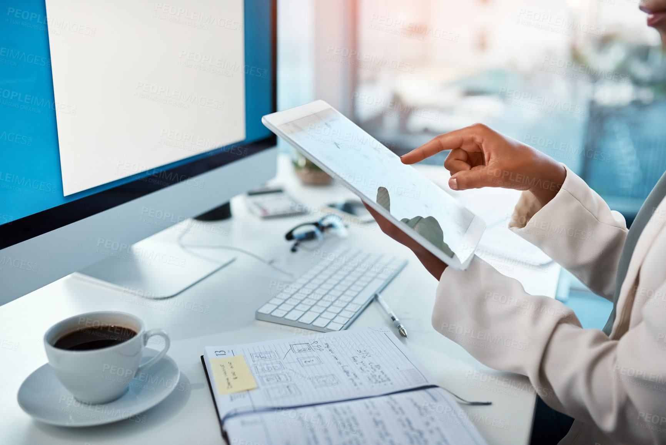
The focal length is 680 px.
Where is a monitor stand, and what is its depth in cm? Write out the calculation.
Position in the image: (155, 265)
Edge pixels: (74, 274), (235, 257)
Span in the image = √((235 − 74)² + (274 − 257)²) = 162 px
True span ≈ 20.3 cm
Distance from the camera = focal length × true span ÷ span in the image = 680 × 20.3 ÷ 162 = 85.2 cm
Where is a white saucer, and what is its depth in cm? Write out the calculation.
Position in the image: (86, 414)
Edge pixels: (20, 406), (178, 383)
Span in the image = √((178 − 20)² + (406 − 383)²) = 160 px
True span ≈ 13.5 cm
Distance from the camera = focal length × true span ÷ span in the image = 680 × 13.5 ÷ 160 = 57.4 cm
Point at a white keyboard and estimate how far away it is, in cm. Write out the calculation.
Position in the image: (332, 291)
Edge pixels: (257, 319), (406, 260)
Span in the image = √((406 − 257)² + (319 − 260)²) = 160 px
True span ≈ 18.2 cm
Distance from the camera = focal length × true span ÷ span in the image = 680 × 18.2 ÷ 160 = 77.3 cm
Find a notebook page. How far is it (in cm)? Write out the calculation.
Position in the image: (320, 370)
Edge pixels: (210, 380), (416, 361)
Span in the image = √((416 − 210)² + (380 − 361)²) = 207 px
True span ≈ 18.7 cm
Distance from the camera = focal length × true span ÷ span in the image = 680 × 18.7 ÷ 207 = 61.4 cm
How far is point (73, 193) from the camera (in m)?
0.665
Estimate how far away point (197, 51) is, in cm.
81.9
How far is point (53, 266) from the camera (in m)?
0.650
